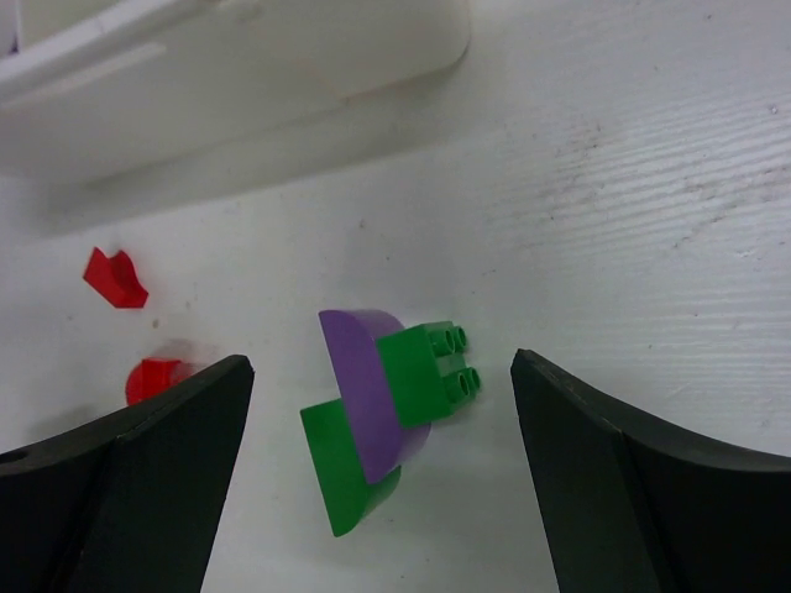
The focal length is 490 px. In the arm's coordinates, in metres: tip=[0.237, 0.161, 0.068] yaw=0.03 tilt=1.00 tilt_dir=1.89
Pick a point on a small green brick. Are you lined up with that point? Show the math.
Small green brick: at (433, 382)
Where the gripper would land, going straight down: (402, 360)
Error right in the image: about 0.010 m
Error up in the image: about -0.006 m
Image right, in the arm's axes = (cos(yaw), sin(yaw)) = (cos(0.03), sin(0.03)) = (1.000, 0.030)
Image up, in the arm's axes = (-sin(yaw), cos(yaw)) = (-0.030, 1.000)
Move = error right * image right + error up * image up = 0.010 * (1.000, 0.030) + (-0.006) * (-0.030, 1.000) = (0.010, -0.006) m
Target = tip + move = (0.237, 0.161) + (0.010, -0.006) = (0.247, 0.155) m
Distance to move = sqrt(0.010^2 + (-0.006)^2) = 0.012 m
Lined up (within 0.02 m)? 0.012 < 0.02, so yes
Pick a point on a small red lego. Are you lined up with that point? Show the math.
Small red lego: at (111, 277)
Where the gripper would land, going straight down: (402, 360)
Error right in the image: about -0.167 m
Error up in the image: about 0.039 m
Image right, in the arm's axes = (cos(yaw), sin(yaw)) = (cos(0.03), sin(0.03)) = (1.000, 0.030)
Image up, in the arm's axes = (-sin(yaw), cos(yaw)) = (-0.030, 1.000)
Move = error right * image right + error up * image up = -0.167 * (1.000, 0.030) + 0.039 * (-0.030, 1.000) = (-0.168, 0.034) m
Target = tip + move = (0.237, 0.161) + (-0.168, 0.034) = (0.069, 0.195) m
Distance to move = sqrt((-0.168)^2 + 0.034^2) = 0.171 m
Lined up (within 0.02 m)? 0.171 >= 0.02, so no
